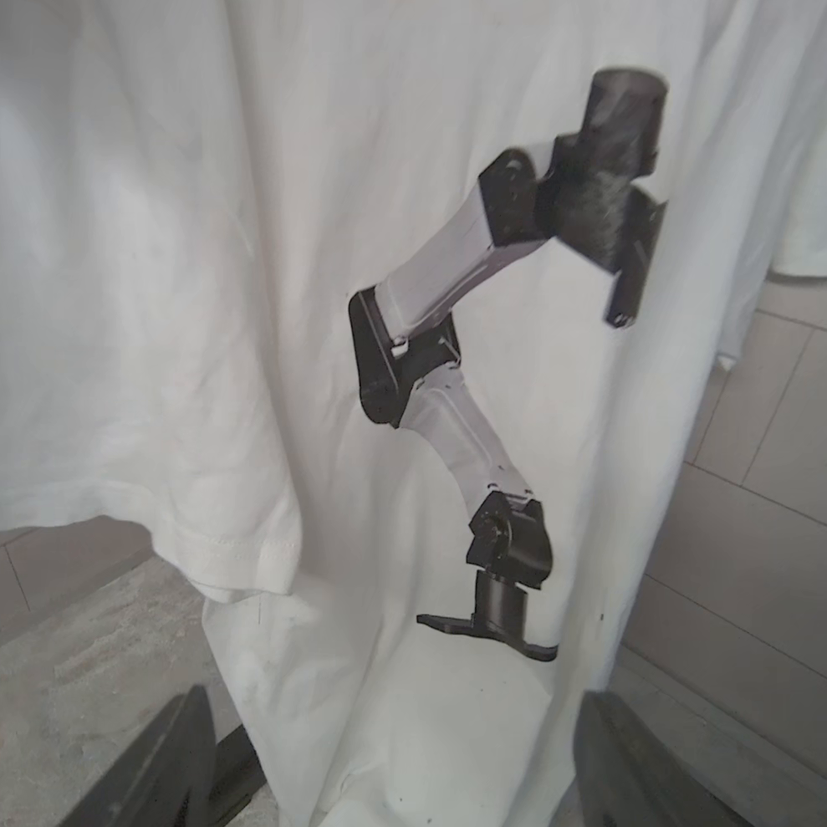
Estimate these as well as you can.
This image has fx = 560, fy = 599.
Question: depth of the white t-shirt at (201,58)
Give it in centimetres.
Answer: 20.4

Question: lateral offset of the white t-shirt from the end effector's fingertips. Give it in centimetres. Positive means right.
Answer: -7.1

